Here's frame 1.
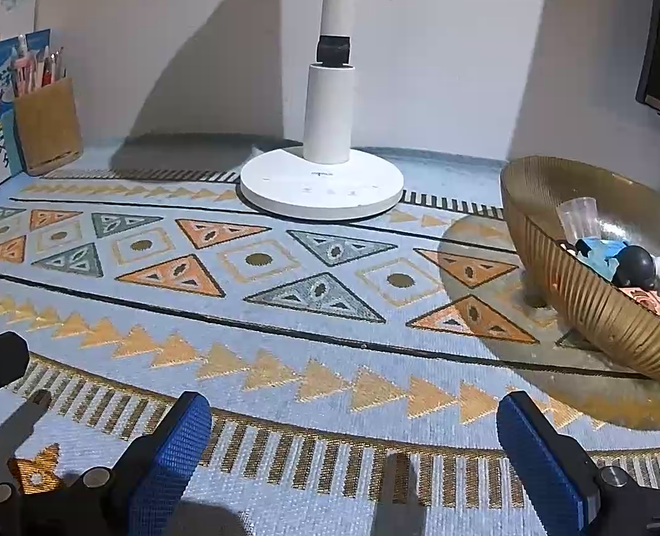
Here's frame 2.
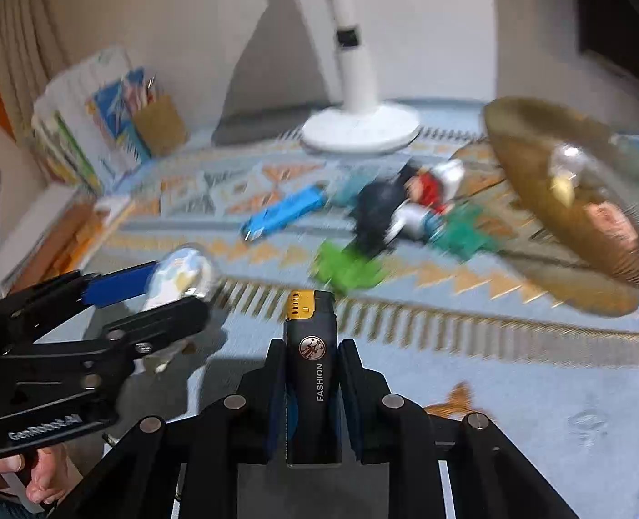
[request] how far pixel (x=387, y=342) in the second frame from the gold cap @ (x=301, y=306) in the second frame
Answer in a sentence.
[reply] Measured in 3D, the distance from pixel (x=387, y=342) in the second frame to the gold cap @ (x=301, y=306) in the second frame is 0.068 m.
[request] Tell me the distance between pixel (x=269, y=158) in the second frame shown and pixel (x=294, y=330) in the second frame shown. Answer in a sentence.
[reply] In the real scene, pixel (x=269, y=158) in the second frame shown and pixel (x=294, y=330) in the second frame shown are separated by 0.290 m, point to point.
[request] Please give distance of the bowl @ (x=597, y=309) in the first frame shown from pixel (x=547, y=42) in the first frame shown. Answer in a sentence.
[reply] A straight line from the bowl @ (x=597, y=309) in the first frame shown to pixel (x=547, y=42) in the first frame shown would be 0.339 m long.
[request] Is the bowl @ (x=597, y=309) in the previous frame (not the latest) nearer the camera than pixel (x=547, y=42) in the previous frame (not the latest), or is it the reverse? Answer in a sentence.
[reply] The nearer to the camera, of the bowl @ (x=597, y=309) in the previous frame (not the latest) and pixel (x=547, y=42) in the previous frame (not the latest), is the bowl @ (x=597, y=309) in the previous frame (not the latest).
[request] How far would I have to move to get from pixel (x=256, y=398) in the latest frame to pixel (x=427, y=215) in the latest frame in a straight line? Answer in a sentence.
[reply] The 3D distance between pixel (x=256, y=398) in the latest frame and pixel (x=427, y=215) in the latest frame comes to 0.166 m.
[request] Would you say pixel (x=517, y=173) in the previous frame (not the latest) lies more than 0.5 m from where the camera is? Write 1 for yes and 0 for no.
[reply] 0
